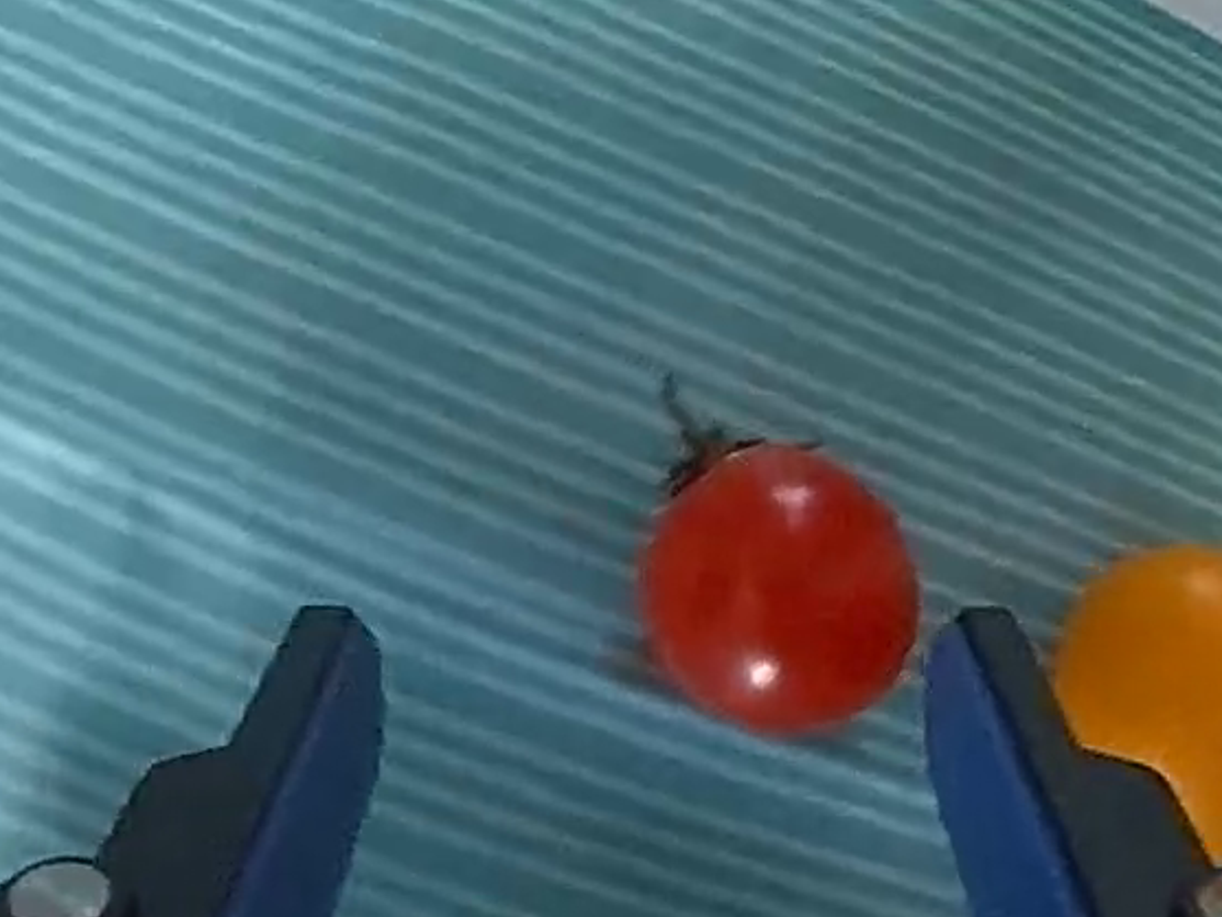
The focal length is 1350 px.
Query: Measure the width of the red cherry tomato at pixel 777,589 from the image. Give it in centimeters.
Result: 2.7 centimeters.
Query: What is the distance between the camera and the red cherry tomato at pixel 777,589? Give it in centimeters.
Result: 12.2 centimeters.
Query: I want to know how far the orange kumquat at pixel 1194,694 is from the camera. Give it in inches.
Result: 4.9 inches.
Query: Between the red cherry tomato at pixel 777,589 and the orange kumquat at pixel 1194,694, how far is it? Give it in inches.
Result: 1.8 inches.
